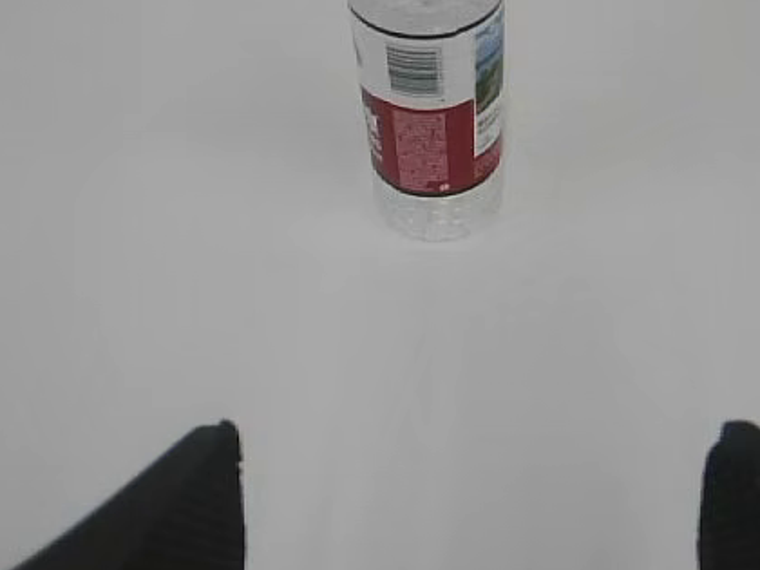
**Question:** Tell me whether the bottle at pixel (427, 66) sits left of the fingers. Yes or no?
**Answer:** yes

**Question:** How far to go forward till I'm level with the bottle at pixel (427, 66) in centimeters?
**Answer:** about 24.6 centimeters

